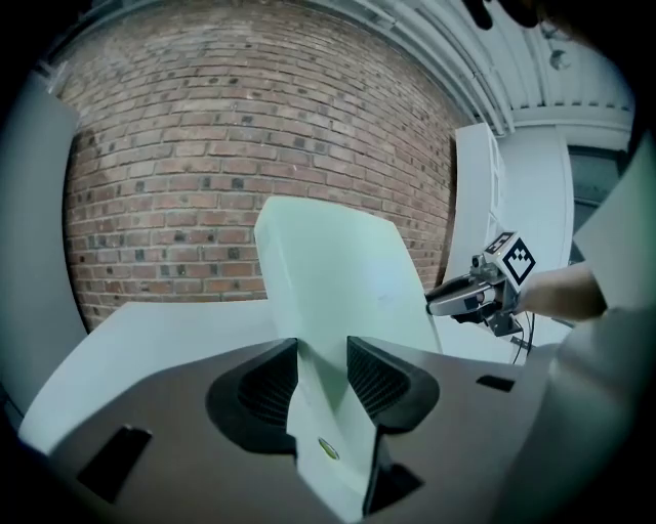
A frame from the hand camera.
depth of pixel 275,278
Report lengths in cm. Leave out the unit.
11.6
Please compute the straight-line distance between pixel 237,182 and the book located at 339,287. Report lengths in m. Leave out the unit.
0.527
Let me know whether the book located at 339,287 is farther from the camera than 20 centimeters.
No.
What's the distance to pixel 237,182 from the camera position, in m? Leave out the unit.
0.441
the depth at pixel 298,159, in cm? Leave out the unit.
50.0
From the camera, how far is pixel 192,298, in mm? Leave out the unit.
454
